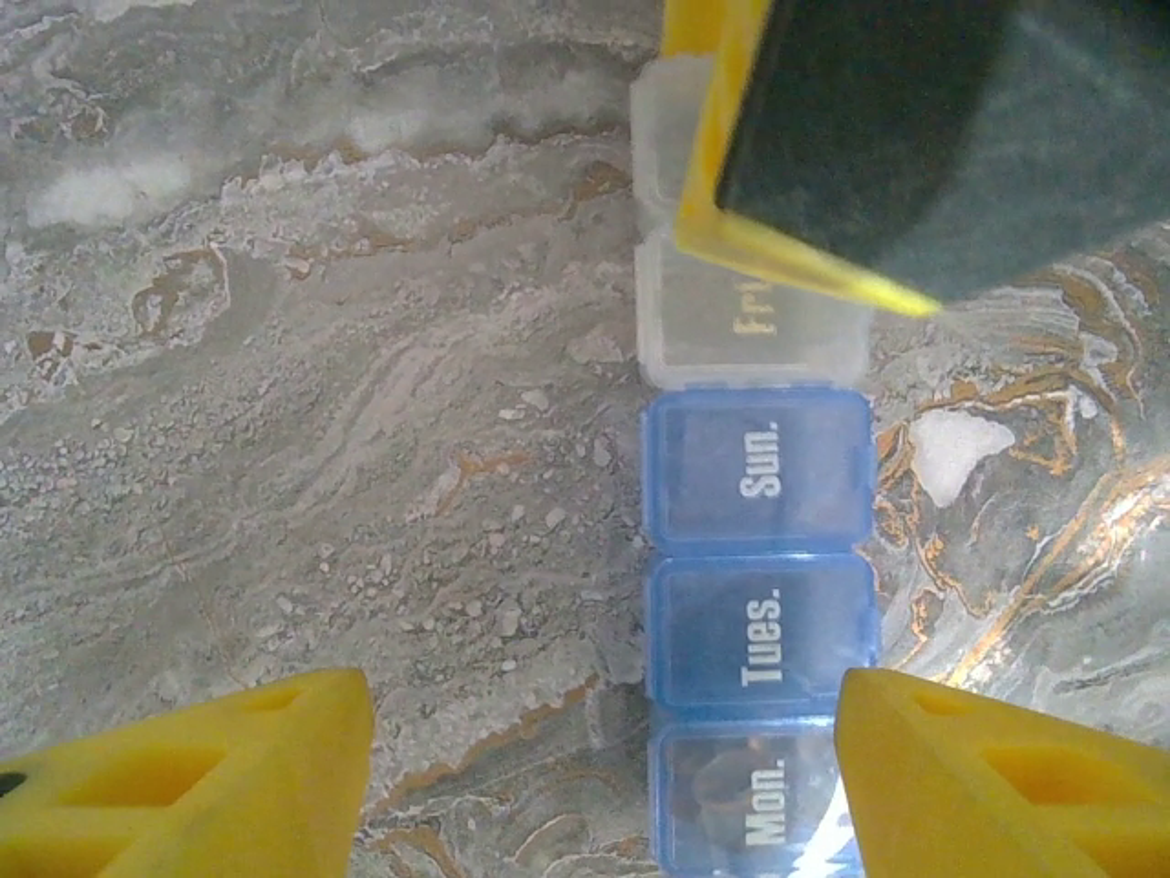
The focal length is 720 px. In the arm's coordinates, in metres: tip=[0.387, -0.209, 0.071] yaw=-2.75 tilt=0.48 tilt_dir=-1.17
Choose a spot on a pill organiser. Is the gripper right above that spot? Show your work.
Pill organiser: at (754, 467)
Going straight down, the gripper lands at: (605, 623)
Gap right in the image ≈ 0.026 m
Gap up in the image ≈ 0.031 m
Image right, in the arm's axes = (cos(yaw), sin(yaw)) = (cos(-2.75), sin(-2.75)) = (-0.924, -0.382)
Image up, in the arm's axes = (-sin(yaw), cos(yaw)) = (0.382, -0.924)
Move = gap right × image right + gap up × image up = 0.026 × (-0.924, -0.382) + 0.031 × (0.382, -0.924) = (-0.012, -0.039) m
Target = tip + move = (0.387, -0.209) + (-0.012, -0.039) = (0.375, -0.248) m
Distance to move = √((-0.012)² + (-0.039)²) = 0.041 m
Lined up (within 0.02 m)? 0.041 ≥ 0.02, so no
